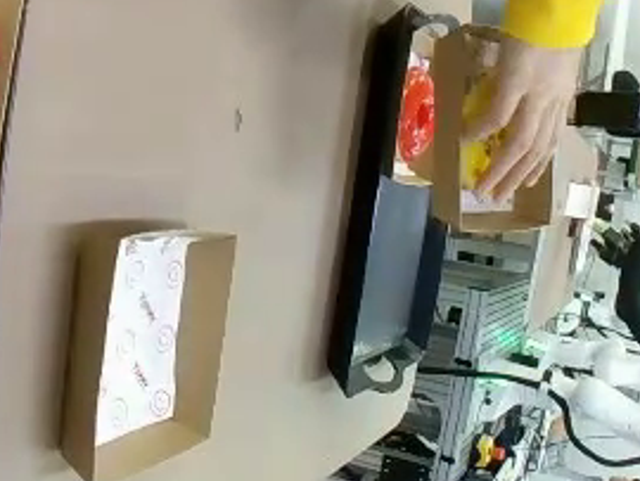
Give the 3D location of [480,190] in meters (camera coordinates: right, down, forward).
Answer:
(0.109, -0.035, 0.579)

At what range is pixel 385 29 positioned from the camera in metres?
0.796

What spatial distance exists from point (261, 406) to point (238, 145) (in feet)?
0.763

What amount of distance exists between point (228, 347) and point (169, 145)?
0.597 feet

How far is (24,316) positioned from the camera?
1.384ft

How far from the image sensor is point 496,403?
269.3 centimetres

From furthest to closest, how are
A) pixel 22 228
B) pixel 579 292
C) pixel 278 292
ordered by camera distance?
1. pixel 579 292
2. pixel 278 292
3. pixel 22 228

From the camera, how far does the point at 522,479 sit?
9.415ft

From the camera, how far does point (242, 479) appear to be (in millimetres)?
697

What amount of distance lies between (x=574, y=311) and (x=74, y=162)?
320.5cm

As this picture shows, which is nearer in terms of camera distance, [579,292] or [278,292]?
[278,292]

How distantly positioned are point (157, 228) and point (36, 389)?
0.430ft

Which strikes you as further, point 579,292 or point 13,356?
point 579,292

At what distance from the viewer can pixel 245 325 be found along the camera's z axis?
2.150ft

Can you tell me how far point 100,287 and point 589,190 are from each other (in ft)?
8.496

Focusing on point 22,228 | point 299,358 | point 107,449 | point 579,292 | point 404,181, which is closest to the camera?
point 22,228

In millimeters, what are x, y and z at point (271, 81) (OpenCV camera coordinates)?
(-35, -117, 626)

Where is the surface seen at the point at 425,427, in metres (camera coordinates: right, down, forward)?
(0.329, 0.577, 2.601)

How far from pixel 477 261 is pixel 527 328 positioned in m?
0.380

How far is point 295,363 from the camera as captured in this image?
0.753 metres

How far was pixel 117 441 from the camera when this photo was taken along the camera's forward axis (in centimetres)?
51.3

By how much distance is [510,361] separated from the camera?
2.806 m

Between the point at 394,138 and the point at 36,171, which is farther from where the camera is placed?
the point at 394,138
